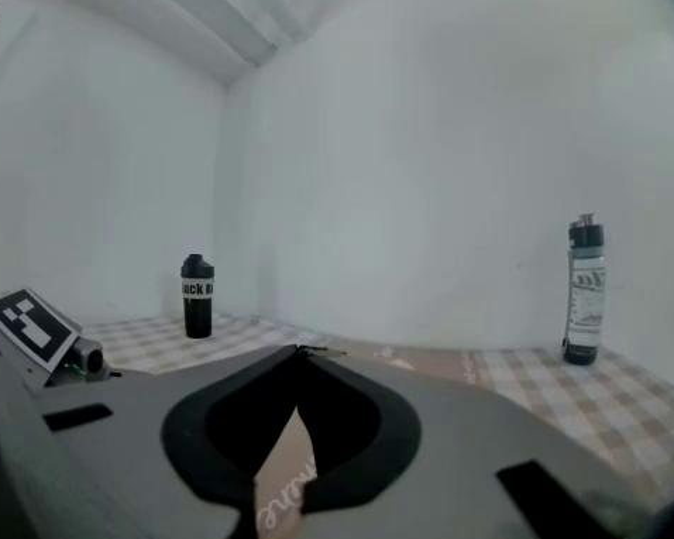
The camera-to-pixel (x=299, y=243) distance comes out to sixty-one centimetres.
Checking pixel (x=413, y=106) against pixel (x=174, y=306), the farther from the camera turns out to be pixel (x=174, y=306).
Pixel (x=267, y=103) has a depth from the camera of sixty-five centimetres.
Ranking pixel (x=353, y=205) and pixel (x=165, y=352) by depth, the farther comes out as pixel (x=353, y=205).
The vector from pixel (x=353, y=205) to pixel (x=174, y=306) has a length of seventy-three centimetres.
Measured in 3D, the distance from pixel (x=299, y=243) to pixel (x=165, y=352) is forty-four centimetres.
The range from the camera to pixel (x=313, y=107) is fifty-seven centimetres.
